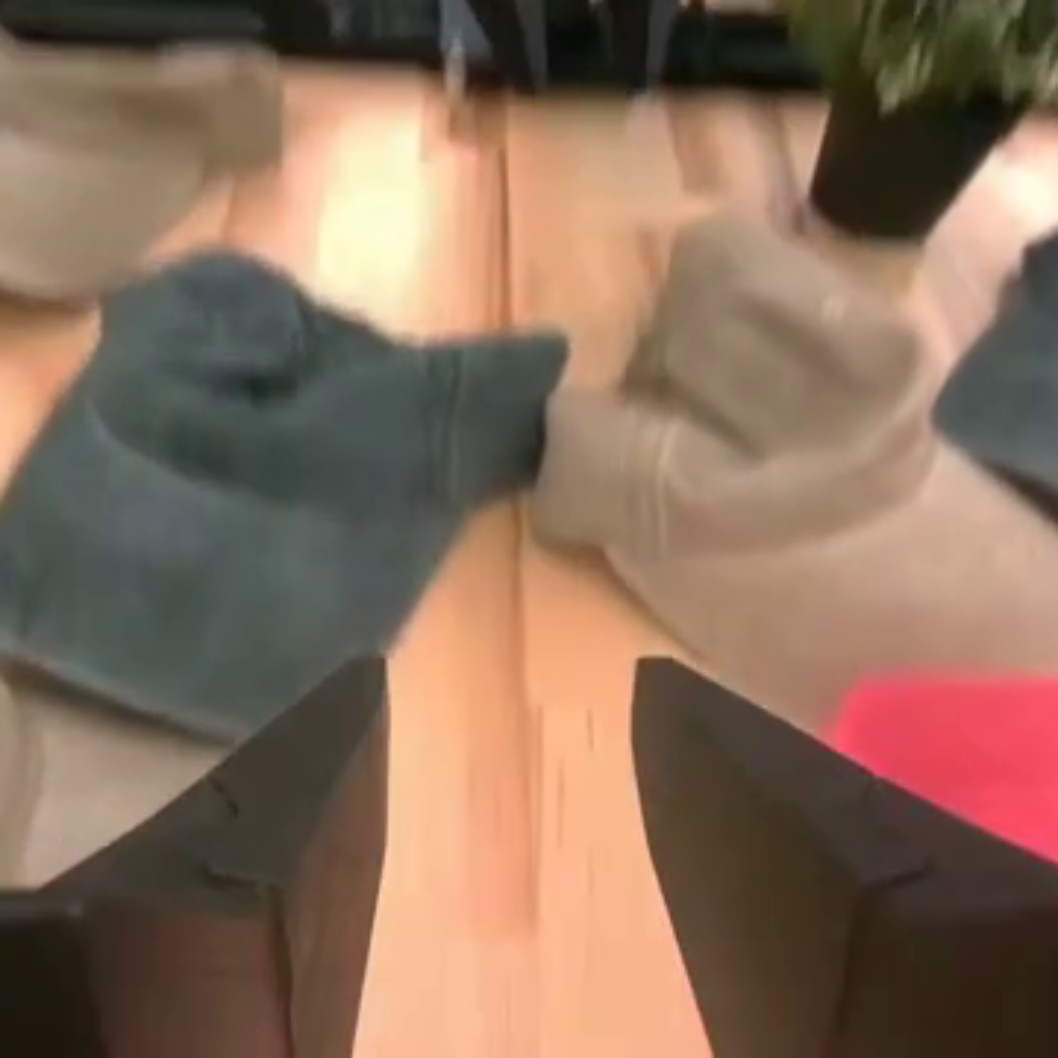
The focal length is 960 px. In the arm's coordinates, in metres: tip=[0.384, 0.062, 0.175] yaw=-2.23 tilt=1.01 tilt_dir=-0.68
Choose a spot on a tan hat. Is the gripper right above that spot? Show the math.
Tan hat: at (42, 157)
Where the gripper would land: (443, 1026)
Offset right in the image: about -0.183 m
Offset up in the image: about 0.344 m
Image right, in the arm's axes = (cos(yaw), sin(yaw)) = (cos(-2.23), sin(-2.23)) = (-0.612, -0.790)
Image up, in the arm's axes = (-sin(yaw), cos(yaw)) = (0.790, -0.612)
Move = offset right * image right + offset up * image up = -0.183 * (-0.612, -0.790) + 0.344 * (0.790, -0.612) = (0.384, -0.066) m
Target = tip + move = (0.384, 0.062) + (0.384, -0.066) = (0.768, -0.004) m
Length of the move = sqrt(0.384^2 + (-0.066)^2) = 0.390 m
Lined up (within 0.02 m)? 0.390 >= 0.02, so no
